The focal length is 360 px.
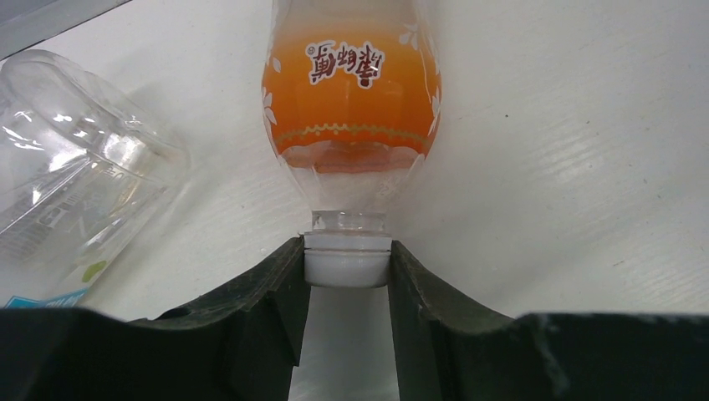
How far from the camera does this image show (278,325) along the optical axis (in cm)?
9.4

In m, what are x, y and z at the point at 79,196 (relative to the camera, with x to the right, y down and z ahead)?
(-0.088, -0.003, 0.112)

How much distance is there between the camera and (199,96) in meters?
0.170

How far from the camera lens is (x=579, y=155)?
6.21 inches

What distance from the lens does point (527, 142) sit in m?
0.160

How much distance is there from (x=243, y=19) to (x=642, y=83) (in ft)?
0.610

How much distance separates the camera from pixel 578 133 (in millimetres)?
159

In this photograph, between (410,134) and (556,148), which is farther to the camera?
(556,148)

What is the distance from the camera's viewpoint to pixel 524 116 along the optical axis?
0.528ft

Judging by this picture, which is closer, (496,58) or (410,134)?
(410,134)

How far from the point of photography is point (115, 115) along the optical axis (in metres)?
0.116

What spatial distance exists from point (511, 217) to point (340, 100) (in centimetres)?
9.5

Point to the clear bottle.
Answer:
(76, 167)

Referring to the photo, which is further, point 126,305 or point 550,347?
point 126,305

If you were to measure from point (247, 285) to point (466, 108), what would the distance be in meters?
0.122

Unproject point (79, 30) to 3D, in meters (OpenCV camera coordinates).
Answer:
(-0.139, -0.087, 0.178)

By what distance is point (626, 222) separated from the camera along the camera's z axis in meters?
0.154

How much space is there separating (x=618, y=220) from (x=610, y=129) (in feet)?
0.132

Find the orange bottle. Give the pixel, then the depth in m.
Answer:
[351,93], 0.104 m
